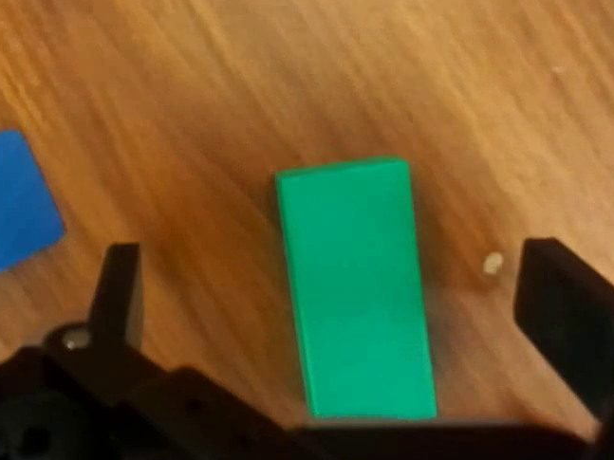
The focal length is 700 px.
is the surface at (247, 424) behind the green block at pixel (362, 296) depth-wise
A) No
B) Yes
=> A)
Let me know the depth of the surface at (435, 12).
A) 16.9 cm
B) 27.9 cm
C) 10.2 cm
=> A)
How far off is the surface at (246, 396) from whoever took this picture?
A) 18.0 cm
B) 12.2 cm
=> A)
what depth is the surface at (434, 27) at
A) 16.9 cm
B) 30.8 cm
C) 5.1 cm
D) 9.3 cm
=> A)
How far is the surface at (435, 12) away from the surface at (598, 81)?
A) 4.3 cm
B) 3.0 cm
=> A)
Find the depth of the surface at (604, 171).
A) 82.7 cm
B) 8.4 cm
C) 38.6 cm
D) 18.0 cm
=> D)
